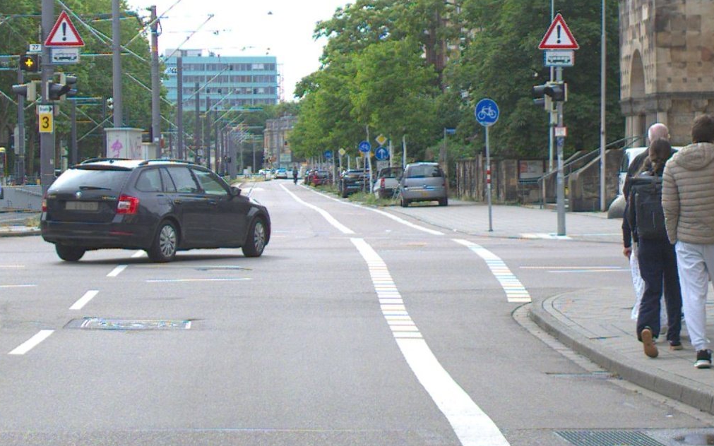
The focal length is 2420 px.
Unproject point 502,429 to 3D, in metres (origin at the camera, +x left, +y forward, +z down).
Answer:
(-0.82, 13.65, 1.15)

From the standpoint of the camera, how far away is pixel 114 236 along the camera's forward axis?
33.5m

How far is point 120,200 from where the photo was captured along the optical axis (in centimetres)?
3338

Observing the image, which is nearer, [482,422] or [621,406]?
[482,422]

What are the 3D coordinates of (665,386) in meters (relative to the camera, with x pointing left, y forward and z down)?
(-2.15, 16.96, 1.13)

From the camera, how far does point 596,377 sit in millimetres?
18283

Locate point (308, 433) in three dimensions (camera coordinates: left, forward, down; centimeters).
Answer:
(27, 1337, 115)

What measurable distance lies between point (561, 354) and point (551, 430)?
6591 mm

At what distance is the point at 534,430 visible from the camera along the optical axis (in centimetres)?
1365

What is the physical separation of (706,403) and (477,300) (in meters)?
10.9

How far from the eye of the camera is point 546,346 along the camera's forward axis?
20.9 m

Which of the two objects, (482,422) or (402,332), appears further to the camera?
(402,332)

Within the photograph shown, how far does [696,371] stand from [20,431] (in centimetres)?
572

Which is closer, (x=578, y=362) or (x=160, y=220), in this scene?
(x=578, y=362)

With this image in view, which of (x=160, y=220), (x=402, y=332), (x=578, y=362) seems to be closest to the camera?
(x=578, y=362)

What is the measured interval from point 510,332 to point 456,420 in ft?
26.5

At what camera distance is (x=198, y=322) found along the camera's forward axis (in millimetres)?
22609

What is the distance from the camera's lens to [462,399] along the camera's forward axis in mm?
15685

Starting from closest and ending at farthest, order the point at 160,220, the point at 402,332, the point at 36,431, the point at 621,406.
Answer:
1. the point at 36,431
2. the point at 621,406
3. the point at 402,332
4. the point at 160,220

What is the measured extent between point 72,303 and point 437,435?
41.3 ft

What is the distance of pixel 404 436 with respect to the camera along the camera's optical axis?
43.5 feet

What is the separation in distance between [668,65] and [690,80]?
57.8 inches

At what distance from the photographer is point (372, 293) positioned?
27.7m
